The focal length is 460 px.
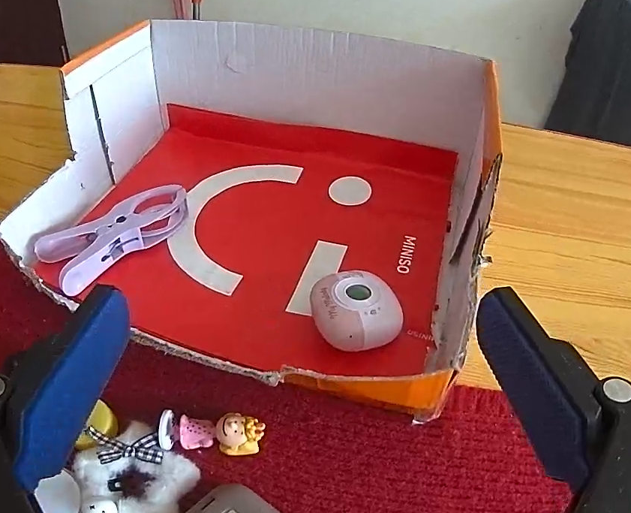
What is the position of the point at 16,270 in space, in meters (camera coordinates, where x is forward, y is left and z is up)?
(0.281, 0.210, -0.019)

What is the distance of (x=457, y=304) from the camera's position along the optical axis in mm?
243

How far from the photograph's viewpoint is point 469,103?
0.303m

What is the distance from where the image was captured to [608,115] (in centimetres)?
86.4

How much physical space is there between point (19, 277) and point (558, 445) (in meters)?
0.322

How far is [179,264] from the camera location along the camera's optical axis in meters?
0.292

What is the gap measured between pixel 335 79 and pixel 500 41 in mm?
1074

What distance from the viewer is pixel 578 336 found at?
0.261m

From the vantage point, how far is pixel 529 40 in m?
1.117

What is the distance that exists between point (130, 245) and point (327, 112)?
7.03 inches

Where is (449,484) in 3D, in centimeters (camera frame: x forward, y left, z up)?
(20.1, -6.4, -11.4)

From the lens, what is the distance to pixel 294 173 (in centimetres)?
36.2

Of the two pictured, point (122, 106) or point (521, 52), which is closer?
point (122, 106)

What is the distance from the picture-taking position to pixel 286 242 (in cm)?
31.1

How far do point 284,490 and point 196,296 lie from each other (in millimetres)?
128

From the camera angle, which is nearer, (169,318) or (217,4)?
(169,318)

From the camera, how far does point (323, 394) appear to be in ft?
0.777

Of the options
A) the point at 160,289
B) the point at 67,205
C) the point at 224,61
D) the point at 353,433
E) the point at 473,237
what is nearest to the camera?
the point at 353,433

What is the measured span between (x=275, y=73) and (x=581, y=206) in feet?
0.911

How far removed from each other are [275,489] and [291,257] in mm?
151

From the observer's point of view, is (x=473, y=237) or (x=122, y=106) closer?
(x=473, y=237)

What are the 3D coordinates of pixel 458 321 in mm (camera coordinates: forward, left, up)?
(224, -71, -34)

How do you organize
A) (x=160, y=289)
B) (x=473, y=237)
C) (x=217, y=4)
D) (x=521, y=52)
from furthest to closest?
(x=217, y=4) → (x=521, y=52) → (x=160, y=289) → (x=473, y=237)
